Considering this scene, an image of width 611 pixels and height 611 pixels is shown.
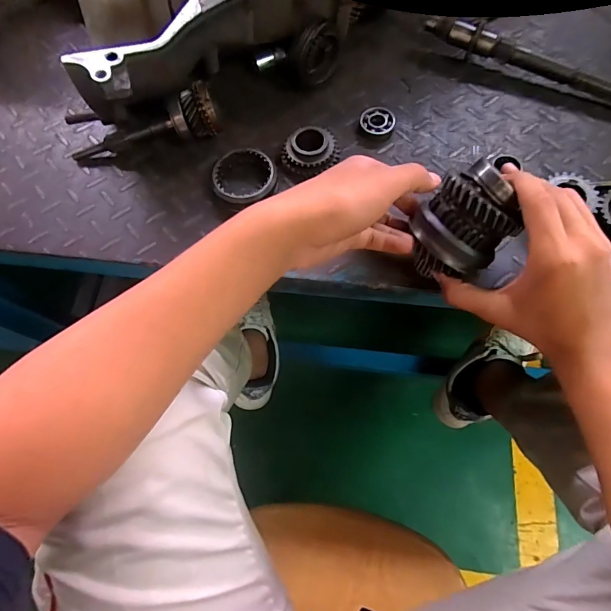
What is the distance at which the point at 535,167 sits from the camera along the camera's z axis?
1.423 ft

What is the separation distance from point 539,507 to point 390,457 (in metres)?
0.340

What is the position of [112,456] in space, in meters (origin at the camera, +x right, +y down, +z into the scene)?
(-0.120, 0.094, 0.249)

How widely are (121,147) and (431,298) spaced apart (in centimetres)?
38.6

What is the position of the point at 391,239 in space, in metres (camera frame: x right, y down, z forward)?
(0.075, -0.058, 0.349)

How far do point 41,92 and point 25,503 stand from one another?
1.635ft

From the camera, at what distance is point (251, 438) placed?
0.939 m

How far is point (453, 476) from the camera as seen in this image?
3.228 feet

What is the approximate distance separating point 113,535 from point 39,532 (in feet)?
0.175

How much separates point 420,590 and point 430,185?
50.2 cm

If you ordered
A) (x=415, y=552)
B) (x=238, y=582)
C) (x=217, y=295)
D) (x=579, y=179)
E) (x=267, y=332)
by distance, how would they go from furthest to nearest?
1. (x=267, y=332)
2. (x=415, y=552)
3. (x=579, y=179)
4. (x=238, y=582)
5. (x=217, y=295)

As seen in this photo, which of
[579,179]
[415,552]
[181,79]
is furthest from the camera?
[415,552]

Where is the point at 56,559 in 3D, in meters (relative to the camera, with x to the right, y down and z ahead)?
(-0.177, 0.181, 0.285)

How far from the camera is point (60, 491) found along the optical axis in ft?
0.765

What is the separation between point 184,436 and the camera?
304 mm

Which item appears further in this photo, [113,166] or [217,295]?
[113,166]

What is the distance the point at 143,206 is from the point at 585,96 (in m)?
0.529

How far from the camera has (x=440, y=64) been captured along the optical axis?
1.648 feet

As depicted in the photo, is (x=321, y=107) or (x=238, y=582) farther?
(x=321, y=107)

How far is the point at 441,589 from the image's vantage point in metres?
0.508

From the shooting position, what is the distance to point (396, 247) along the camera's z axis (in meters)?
0.348

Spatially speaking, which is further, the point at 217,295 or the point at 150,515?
the point at 150,515

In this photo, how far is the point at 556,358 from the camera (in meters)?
0.318
